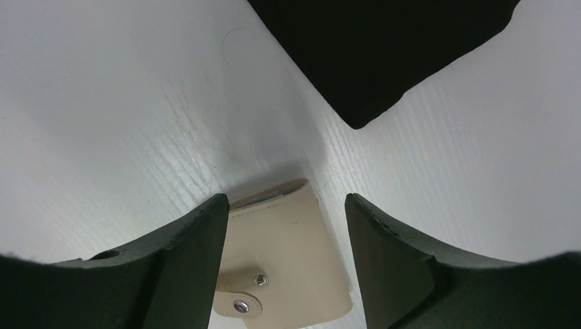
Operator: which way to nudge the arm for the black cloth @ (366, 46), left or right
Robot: Right
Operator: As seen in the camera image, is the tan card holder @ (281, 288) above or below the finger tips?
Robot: Below
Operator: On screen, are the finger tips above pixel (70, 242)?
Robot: Yes
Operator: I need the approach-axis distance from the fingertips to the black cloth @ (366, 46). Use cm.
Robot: Approx. 5.9 cm
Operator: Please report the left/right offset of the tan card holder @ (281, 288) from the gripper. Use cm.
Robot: Left: 0.3 cm
